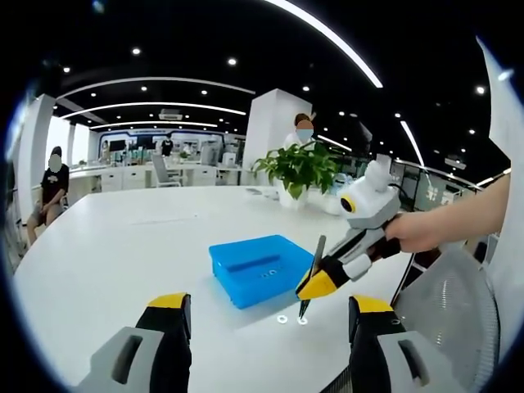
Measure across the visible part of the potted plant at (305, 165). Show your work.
Real size ≈ 29.4 cm
Opposite edges: (277, 185), (328, 151)
Size in pixels = √((328 - 277)² + (185 - 151)²) = 61 px
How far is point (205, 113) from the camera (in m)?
4.287
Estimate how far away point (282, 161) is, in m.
0.742
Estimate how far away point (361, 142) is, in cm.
160.9
